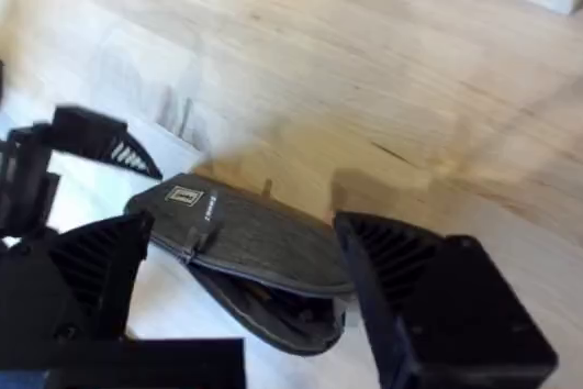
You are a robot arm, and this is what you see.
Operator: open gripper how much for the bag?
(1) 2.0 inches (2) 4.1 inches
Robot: 2
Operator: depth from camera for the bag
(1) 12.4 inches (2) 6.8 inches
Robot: 1
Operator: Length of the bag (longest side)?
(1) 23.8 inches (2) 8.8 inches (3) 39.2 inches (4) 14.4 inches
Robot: 2
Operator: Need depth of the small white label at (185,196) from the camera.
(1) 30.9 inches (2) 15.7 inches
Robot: 2
